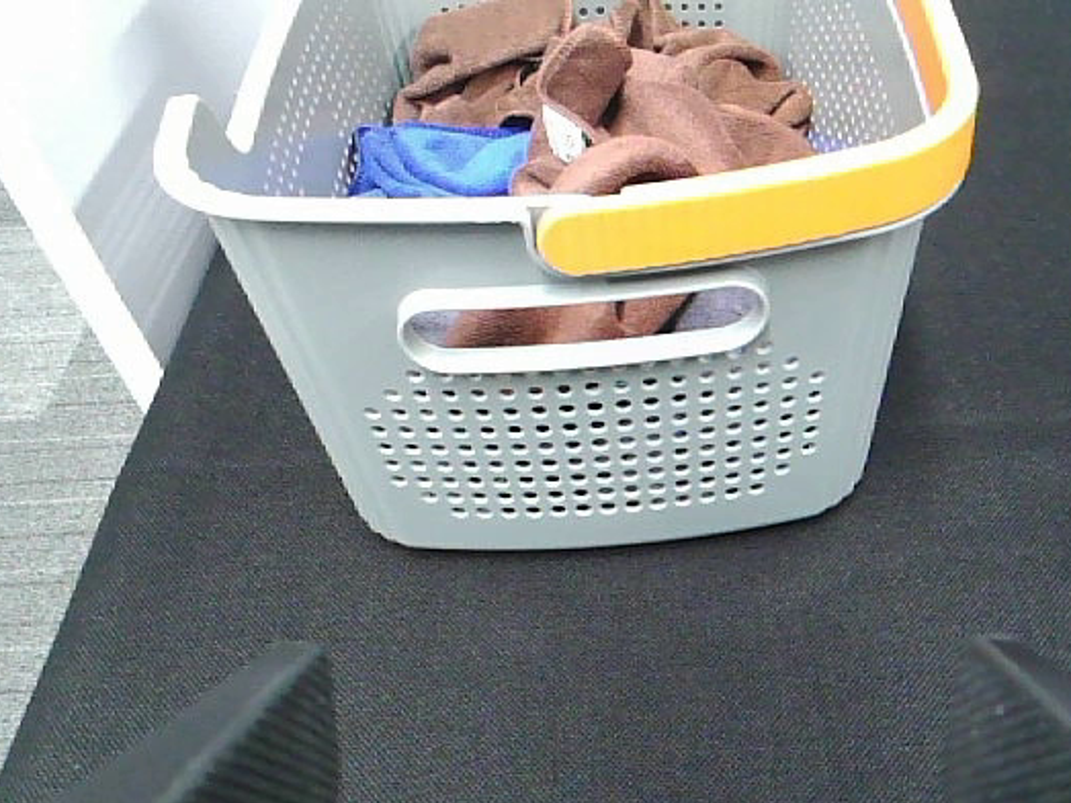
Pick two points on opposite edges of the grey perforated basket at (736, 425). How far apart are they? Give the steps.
Actual span ≈ 22.5 cm
Edges: (238, 274), (908, 274)
Span in the image = 908 - 238 = 670 px
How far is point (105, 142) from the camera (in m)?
0.56
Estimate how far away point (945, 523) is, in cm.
44.5
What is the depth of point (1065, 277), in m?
0.55
